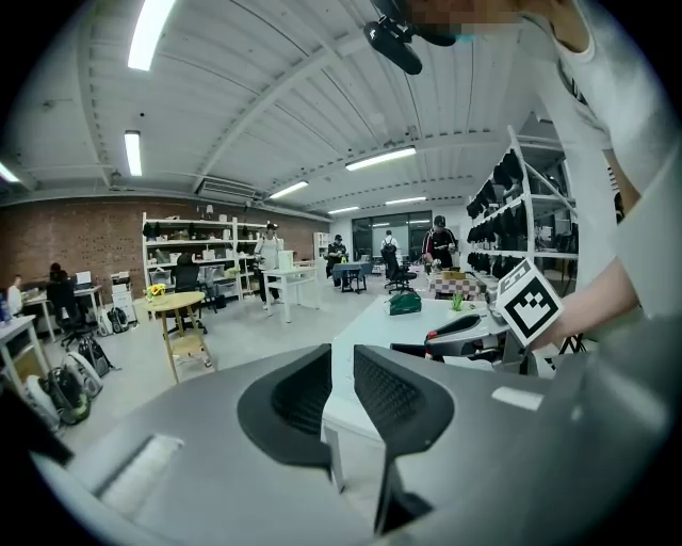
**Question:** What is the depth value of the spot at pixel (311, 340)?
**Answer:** About 183 cm.

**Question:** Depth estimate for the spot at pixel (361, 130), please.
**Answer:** It's 195 cm away.

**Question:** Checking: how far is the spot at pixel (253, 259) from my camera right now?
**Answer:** 377 cm, roughly.

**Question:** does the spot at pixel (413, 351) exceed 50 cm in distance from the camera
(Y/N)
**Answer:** N.

